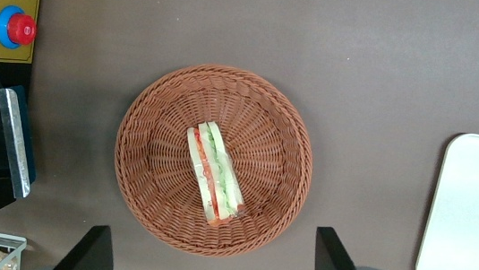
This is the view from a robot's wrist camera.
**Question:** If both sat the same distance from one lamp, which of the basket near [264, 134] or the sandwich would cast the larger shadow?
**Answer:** The basket

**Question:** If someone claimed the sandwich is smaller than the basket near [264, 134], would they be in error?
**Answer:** No

